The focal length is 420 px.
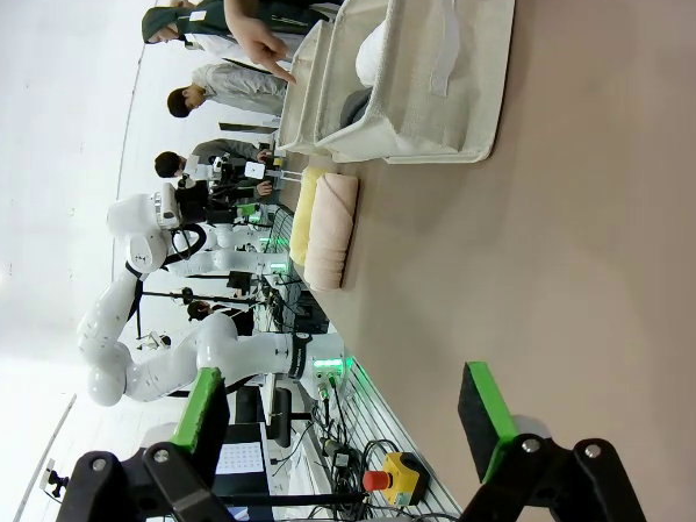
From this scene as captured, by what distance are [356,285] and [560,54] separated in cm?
49.8

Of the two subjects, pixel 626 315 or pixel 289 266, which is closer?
pixel 626 315

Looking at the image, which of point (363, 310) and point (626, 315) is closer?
point (626, 315)

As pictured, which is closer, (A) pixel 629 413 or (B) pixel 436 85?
(A) pixel 629 413

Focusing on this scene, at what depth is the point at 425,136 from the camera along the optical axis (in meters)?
0.370

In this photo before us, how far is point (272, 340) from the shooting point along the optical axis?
3.618 ft

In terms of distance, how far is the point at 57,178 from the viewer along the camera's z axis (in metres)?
4.012

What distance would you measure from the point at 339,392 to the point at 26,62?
5.362 metres

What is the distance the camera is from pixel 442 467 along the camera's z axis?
391 mm

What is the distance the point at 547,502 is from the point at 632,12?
0.316 meters

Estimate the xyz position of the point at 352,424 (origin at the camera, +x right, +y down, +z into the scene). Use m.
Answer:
(0.012, 0.424, 1.033)

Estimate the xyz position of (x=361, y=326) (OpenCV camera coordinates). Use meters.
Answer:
(0.022, 0.102, 0.656)

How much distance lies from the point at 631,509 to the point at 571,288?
0.235m

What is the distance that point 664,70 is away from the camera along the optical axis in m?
0.197

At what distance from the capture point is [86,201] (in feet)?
13.810

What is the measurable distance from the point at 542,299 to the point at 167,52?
17.797 ft

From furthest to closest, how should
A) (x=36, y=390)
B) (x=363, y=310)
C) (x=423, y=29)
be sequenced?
(x=36, y=390) → (x=363, y=310) → (x=423, y=29)

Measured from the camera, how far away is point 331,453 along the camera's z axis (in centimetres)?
107.6

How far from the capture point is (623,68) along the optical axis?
23.1 centimetres

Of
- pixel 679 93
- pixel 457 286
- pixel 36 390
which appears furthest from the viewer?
pixel 36 390

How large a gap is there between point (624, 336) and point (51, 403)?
452.2cm

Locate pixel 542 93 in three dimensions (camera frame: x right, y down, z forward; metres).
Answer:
(0.168, -0.146, 0.318)

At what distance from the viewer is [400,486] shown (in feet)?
2.166
